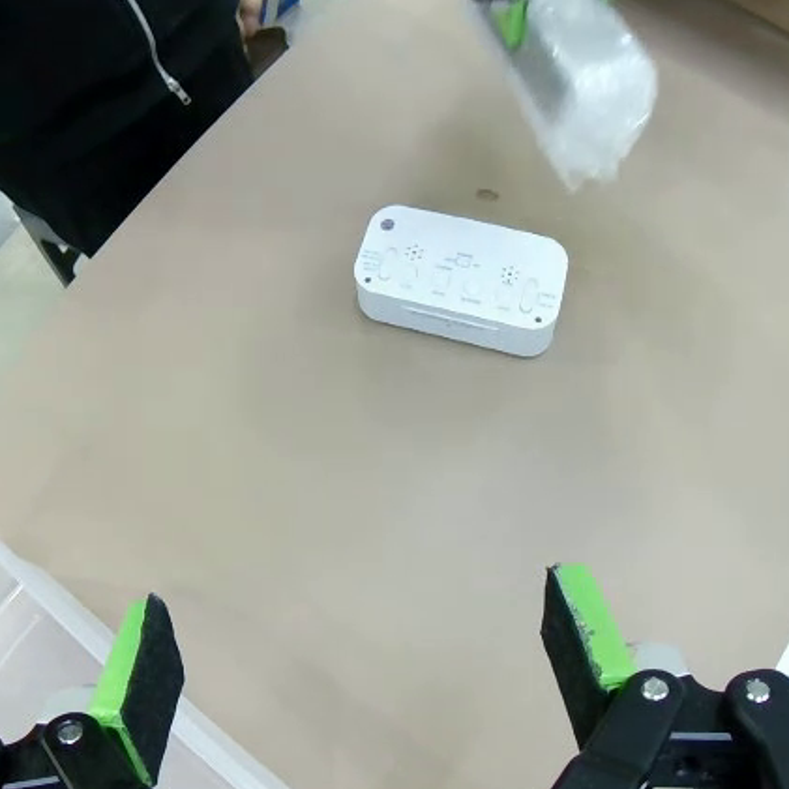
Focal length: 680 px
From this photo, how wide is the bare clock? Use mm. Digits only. 82
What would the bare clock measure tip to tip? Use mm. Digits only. 136
